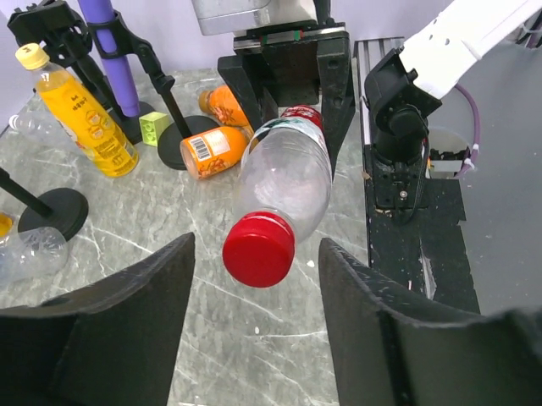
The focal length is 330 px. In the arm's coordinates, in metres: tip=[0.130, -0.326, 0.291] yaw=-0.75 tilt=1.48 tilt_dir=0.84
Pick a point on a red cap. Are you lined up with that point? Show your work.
Red cap: pixel (258, 249)
Going straight down, the gripper lands at: (256, 244)
Offset right in the image ≈ 0.003 m
Offset up in the image ≈ -0.006 m
Image right, in the arm's axes = (cos(yaw), sin(yaw)) = (cos(-0.75), sin(-0.75)) = (0.732, -0.682)
Image up, in the arm's axes = (-sin(yaw), cos(yaw)) = (0.682, 0.732)
Move = offset right × image right + offset up × image up = 0.003 × (0.732, -0.682) + (-0.006) × (0.682, 0.732) = (-0.002, -0.006) m
Target = tip + move = (0.130, -0.326) + (-0.002, -0.006) = (0.128, -0.332) m
Length of the move = √((-0.002)² + (-0.006)²) = 0.006 m
Lined up (within 0.02 m)? 0.006 < 0.02, so yes
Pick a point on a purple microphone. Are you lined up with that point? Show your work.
Purple microphone: pixel (98, 12)
Going straight down, the gripper lands at: (256, 244)
Offset right in the image ≈ -0.198 m
Offset up in the image ≈ 0.317 m
Image right, in the arm's axes = (cos(yaw), sin(yaw)) = (cos(-0.75), sin(-0.75)) = (0.732, -0.682)
Image up, in the arm's axes = (-sin(yaw), cos(yaw)) = (0.682, 0.732)
Move = offset right × image right + offset up × image up = -0.198 × (0.732, -0.682) + 0.317 × (0.682, 0.732) = (0.071, 0.367) m
Target = tip + move = (0.130, -0.326) + (0.071, 0.367) = (0.201, 0.041) m
Length of the move = √(0.071² + 0.367²) = 0.374 m
Lined up (within 0.02 m)? 0.374 ≥ 0.02, so no
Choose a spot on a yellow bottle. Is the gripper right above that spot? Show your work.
Yellow bottle: pixel (98, 135)
Going straight down, the gripper lands at: (256, 244)
Offset right in the image ≈ -0.282 m
Offset up in the image ≈ 0.285 m
Image right, in the arm's axes = (cos(yaw), sin(yaw)) = (cos(-0.75), sin(-0.75)) = (0.732, -0.682)
Image up, in the arm's axes = (-sin(yaw), cos(yaw)) = (0.682, 0.732)
Move = offset right × image right + offset up × image up = -0.282 × (0.732, -0.682) + 0.285 × (0.682, 0.732) = (-0.012, 0.401) m
Target = tip + move = (0.130, -0.326) + (-0.012, 0.401) = (0.118, 0.075) m
Length of the move = √((-0.012)² + 0.401²) = 0.401 m
Lined up (within 0.02 m)? 0.401 ≥ 0.02, so no
